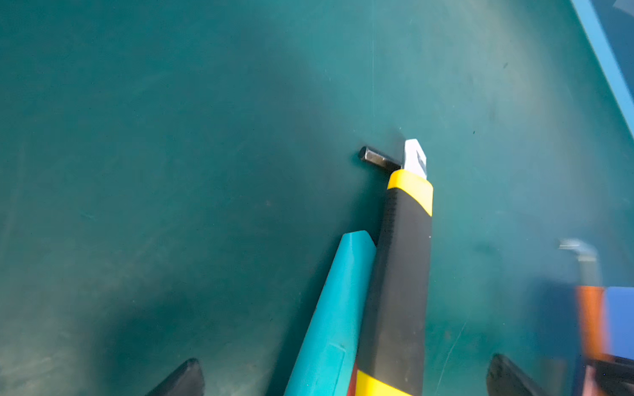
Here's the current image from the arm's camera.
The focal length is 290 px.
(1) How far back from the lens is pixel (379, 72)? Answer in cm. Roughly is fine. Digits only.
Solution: 18
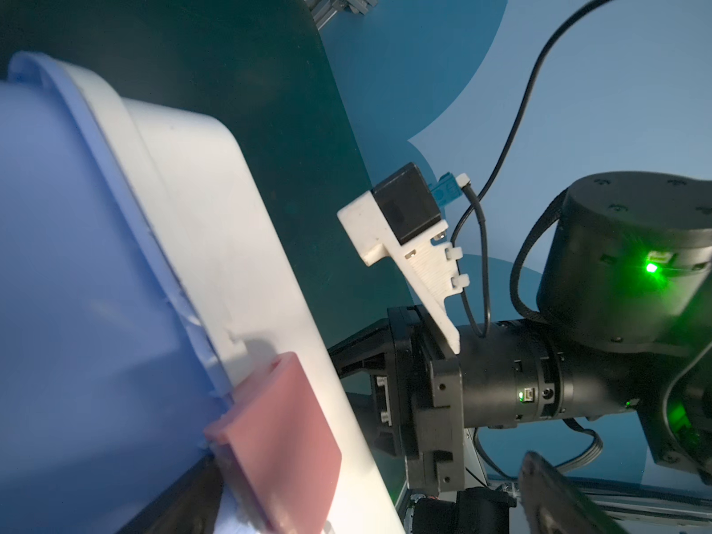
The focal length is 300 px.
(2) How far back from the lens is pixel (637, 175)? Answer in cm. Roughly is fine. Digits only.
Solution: 13
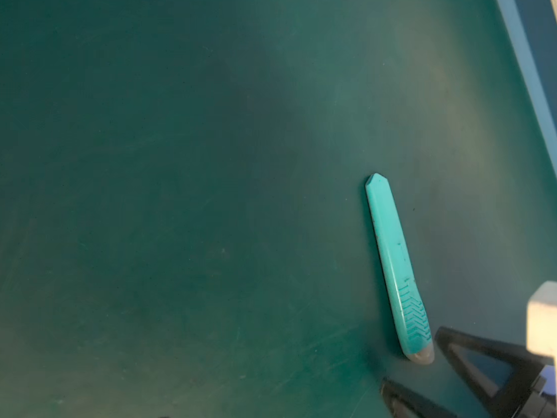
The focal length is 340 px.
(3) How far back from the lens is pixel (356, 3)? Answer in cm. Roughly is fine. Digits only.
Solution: 28
